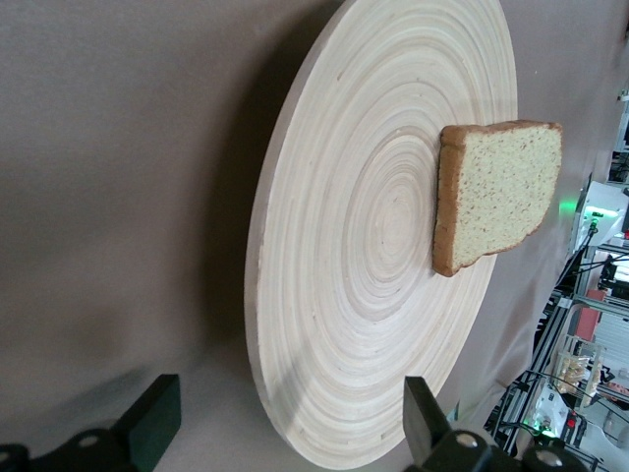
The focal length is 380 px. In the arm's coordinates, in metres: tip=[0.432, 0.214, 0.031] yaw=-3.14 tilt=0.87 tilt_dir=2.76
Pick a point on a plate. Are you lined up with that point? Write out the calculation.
Plate: pixel (365, 295)
Where the gripper would land if lowered straight down: (287, 380)
Offset right in the picture ≈ 0.091 m
Offset up in the picture ≈ -0.006 m (measured in the arm's xy plane; from this camera angle, the point appears above the landing spot)
Picture right, in the arm's axes = (cos(yaw), sin(yaw)) = (cos(-3.14), sin(-3.14)) = (-1.000, -0.002)
Picture up, in the arm's axes = (-sin(yaw), cos(yaw)) = (0.002, -1.000)
Move = offset right * picture right + offset up * picture up = 0.091 * (-1.000, -0.002) + (-0.006) * (0.002, -1.000) = (-0.091, 0.006) m
Target = tip + move = (0.432, 0.214) + (-0.091, 0.006) = (0.341, 0.220) m
Distance to move = sqrt((-0.091)^2 + 0.006^2) = 0.091 m
Lined up (within 0.02 m)? 0.091 >= 0.02, so no
